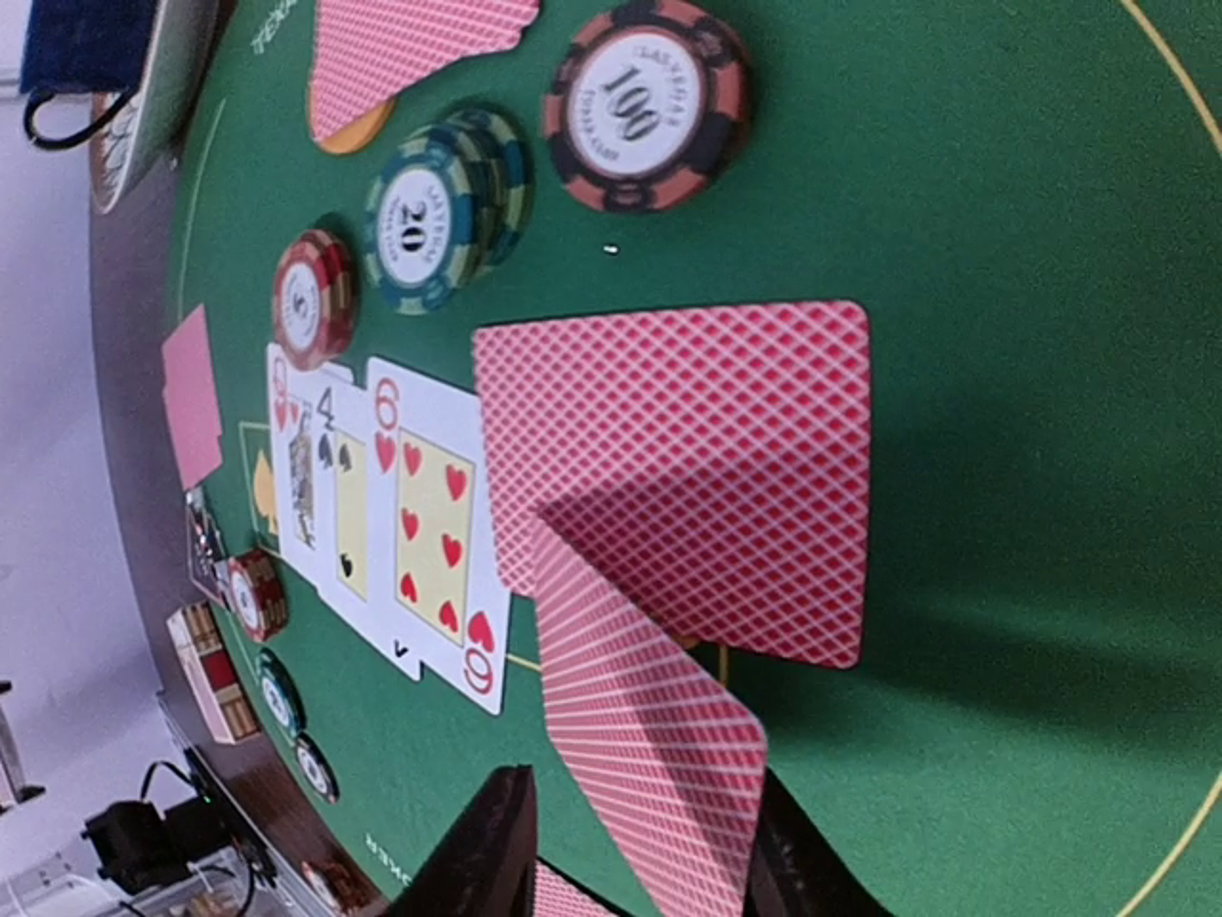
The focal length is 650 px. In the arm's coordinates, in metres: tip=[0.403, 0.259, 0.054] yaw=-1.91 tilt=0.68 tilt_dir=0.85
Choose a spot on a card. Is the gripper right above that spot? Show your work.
Card: at (440, 591)
Where the gripper would land: (649, 785)
Gap right in the image ≈ -0.090 m
Gap up in the image ≈ 0.003 m
Image right, in the arm's axes = (cos(yaw), sin(yaw)) = (cos(-1.91), sin(-1.91)) = (-0.333, -0.943)
Image up, in the arm's axes = (-sin(yaw), cos(yaw)) = (0.943, -0.333)
Move = gap right × image right + gap up × image up = -0.090 × (-0.333, -0.943) + 0.003 × (0.943, -0.333) = (0.033, 0.084) m
Target = tip + move = (0.403, 0.259) + (0.033, 0.084) = (0.436, 0.343) m
Distance to move = √(0.033² + 0.084²) = 0.090 m
Lined up (within 0.02 m)? 0.090 ≥ 0.02, so no
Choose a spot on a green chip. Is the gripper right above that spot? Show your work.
Green chip: at (422, 209)
Where the gripper would land: (649, 785)
Gap right in the image ≈ -0.067 m
Gap up in the image ≈ 0.100 m
Image right, in the arm's axes = (cos(yaw), sin(yaw)) = (cos(-1.91), sin(-1.91)) = (-0.333, -0.943)
Image up, in the arm's axes = (-sin(yaw), cos(yaw)) = (0.943, -0.333)
Move = gap right × image right + gap up × image up = -0.067 × (-0.333, -0.943) + 0.100 × (0.943, -0.333) = (0.117, 0.030) m
Target = tip + move = (0.403, 0.259) + (0.117, 0.030) = (0.520, 0.289) m
Distance to move = √(0.117² + 0.030²) = 0.121 m
Lined up (within 0.02 m)? 0.121 ≥ 0.02, so no
